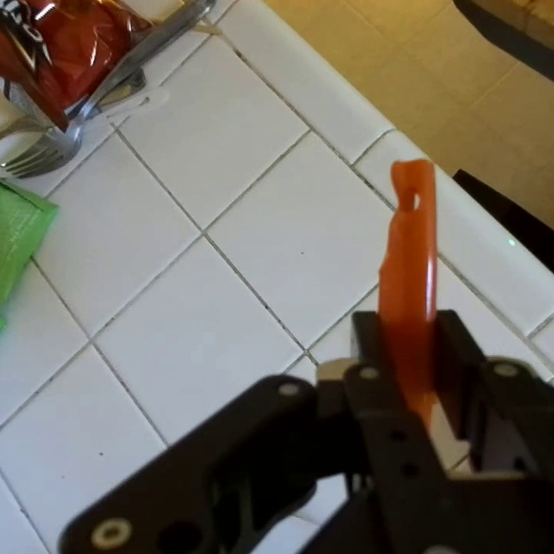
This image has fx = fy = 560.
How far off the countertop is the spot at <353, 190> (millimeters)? 0 mm
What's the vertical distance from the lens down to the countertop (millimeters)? 362 mm
